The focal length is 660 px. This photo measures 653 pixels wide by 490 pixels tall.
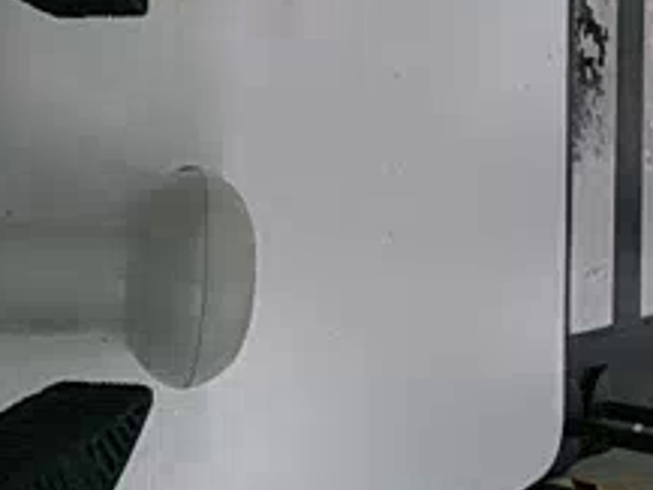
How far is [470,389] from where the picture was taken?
0.418 meters

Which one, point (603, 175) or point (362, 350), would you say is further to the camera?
point (603, 175)

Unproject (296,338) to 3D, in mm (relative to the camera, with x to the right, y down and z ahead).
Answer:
(-13, 43, 309)

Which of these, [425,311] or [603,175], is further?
[603,175]

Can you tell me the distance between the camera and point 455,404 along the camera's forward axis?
405 millimetres

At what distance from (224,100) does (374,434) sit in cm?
19.1

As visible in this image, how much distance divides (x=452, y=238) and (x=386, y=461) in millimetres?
134

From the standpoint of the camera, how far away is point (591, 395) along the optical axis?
2387mm

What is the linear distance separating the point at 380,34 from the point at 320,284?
0.139 m

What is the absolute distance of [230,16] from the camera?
0.275m

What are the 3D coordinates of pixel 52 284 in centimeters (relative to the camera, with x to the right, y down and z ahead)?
(-8.0, 1.1, 20.2)

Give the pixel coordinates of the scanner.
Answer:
(194, 278)

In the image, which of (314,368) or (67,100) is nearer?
(67,100)

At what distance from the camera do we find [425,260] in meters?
0.379

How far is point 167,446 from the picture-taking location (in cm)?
26.5

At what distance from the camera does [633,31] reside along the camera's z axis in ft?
8.722

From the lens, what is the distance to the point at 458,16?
0.395m
